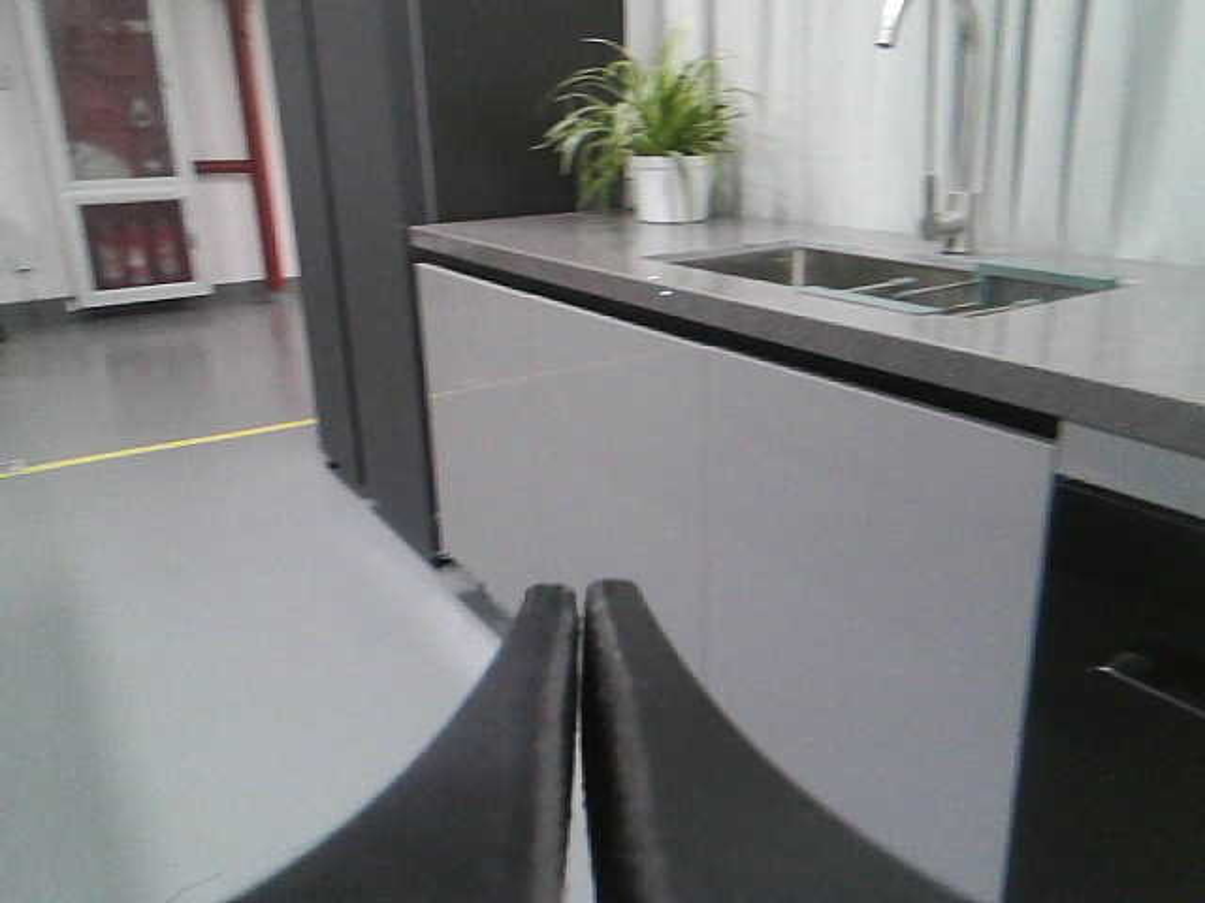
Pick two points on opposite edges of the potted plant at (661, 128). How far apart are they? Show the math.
Actual span ≈ 39.6 cm
Edges: (564, 108), (730, 143)
Apparent span = √((730 - 564)² + (143 - 108)²) = 170 px
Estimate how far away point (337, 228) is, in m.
2.325
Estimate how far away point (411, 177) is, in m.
1.946
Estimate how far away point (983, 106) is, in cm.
150.7
